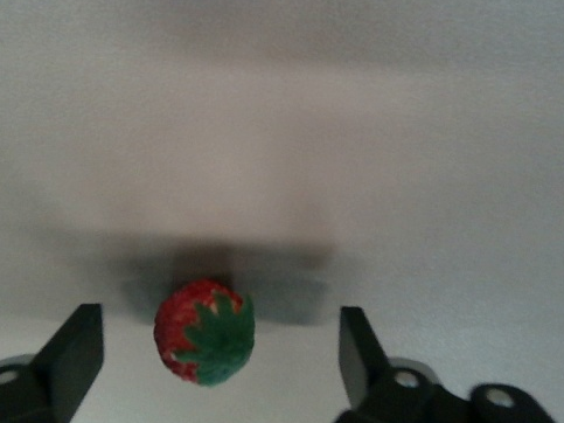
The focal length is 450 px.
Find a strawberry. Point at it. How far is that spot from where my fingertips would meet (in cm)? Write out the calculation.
Where the fingertips would meet: pixel (225, 320), depth: about 16.4 cm
Strawberry: pixel (203, 324), depth: about 13.7 cm
Forward = object depth - fingertip depth = 13.7 - 16.4 = -2.7 cm
Right of the fingertips: about -0.5 cm
Down from the fingertips: about -0.9 cm
Distance = sqrt(forward^2 + right^2 + down^2) = sqrt((-2.7)^2 + (-0.5)^2 + (-0.9)^2) = 2.9 cm
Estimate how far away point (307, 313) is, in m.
0.165
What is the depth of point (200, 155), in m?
0.134
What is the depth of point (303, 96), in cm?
12.5
